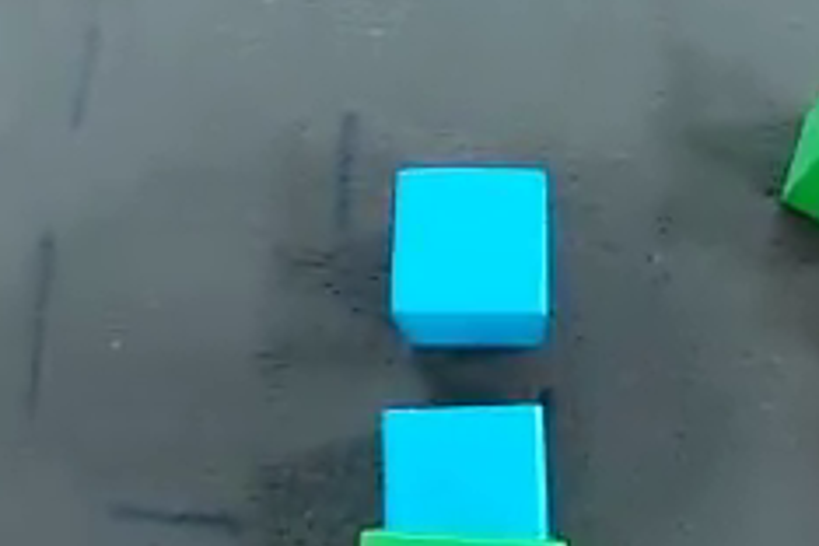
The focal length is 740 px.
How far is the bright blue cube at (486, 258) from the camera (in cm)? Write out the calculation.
Real size ≈ 3.0 cm
Edges: (393, 258), (547, 258)
Size in pixels = 547 − 393 = 154 px
Depth = focal length × real size ÷ size in pixels = 740 × 3.0 ÷ 154 = 14.4 cm
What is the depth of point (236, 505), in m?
0.163
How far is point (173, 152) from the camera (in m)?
0.182
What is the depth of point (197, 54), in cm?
18.8
